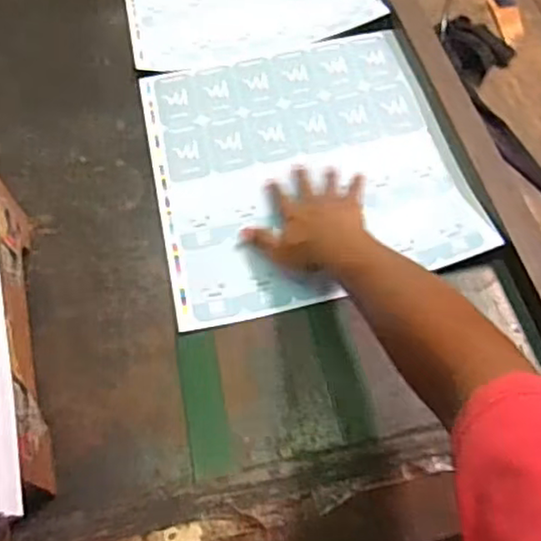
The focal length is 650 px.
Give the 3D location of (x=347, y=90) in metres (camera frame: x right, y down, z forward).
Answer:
(0.102, -0.240, 0.858)

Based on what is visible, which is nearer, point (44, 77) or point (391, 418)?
point (391, 418)

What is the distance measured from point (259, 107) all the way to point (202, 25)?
0.615ft

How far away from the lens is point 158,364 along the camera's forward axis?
0.684 meters

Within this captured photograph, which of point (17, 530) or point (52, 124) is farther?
point (52, 124)

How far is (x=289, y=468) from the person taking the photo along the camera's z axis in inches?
23.99

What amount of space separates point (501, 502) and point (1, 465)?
0.344 metres

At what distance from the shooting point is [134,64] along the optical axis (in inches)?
35.56

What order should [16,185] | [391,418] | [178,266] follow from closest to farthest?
[391,418] < [178,266] < [16,185]

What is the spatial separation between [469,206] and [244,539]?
42.3 cm

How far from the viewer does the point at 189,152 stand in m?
0.825

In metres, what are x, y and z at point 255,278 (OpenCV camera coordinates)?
(-0.016, 0.008, 0.728)

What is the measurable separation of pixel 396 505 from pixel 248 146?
18.16 inches

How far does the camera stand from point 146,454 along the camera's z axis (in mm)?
640

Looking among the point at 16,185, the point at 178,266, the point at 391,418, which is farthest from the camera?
the point at 16,185

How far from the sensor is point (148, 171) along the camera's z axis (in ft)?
2.681

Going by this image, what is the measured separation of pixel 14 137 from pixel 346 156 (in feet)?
1.415

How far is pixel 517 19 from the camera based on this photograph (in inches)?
35.31

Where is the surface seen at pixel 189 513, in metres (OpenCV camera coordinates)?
(-0.071, 0.216, 0.595)

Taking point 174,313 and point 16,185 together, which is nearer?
point 174,313

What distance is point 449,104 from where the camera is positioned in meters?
0.778

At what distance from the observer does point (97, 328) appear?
2.339 feet

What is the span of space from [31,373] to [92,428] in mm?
79
